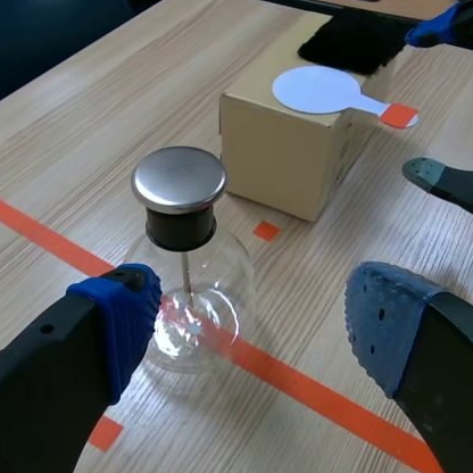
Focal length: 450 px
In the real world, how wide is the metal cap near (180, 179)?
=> around 4.7 centimetres
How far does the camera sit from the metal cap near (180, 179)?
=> around 22.9 centimetres
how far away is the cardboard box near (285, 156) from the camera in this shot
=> around 36.6 centimetres
